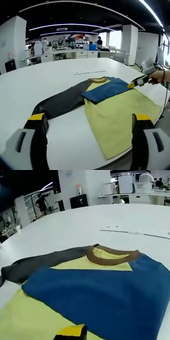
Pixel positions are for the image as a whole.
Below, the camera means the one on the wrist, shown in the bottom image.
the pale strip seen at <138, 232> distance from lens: 36 cm.
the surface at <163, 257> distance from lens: 22 cm.
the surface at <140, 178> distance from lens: 327 cm.
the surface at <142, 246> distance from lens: 28 cm.
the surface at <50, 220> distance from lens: 109 cm.
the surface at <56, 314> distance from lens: 18 cm.
